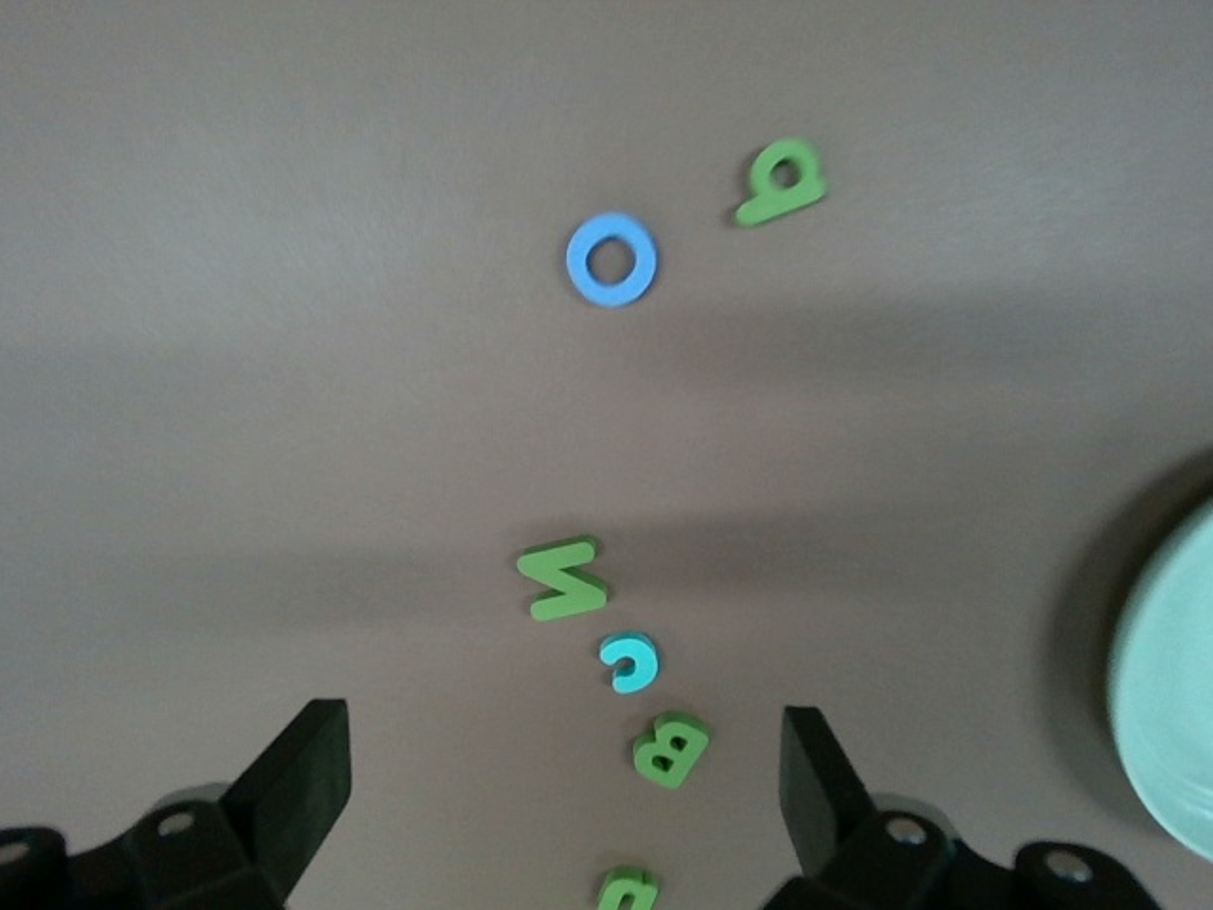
check: width of the green letter at (668,753) < 1.2 cm? Return JSON. -> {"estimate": false}
Range to the green letter at (668,753)? Use cm. A rough figure will do. Return JSON. -> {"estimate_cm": 32}
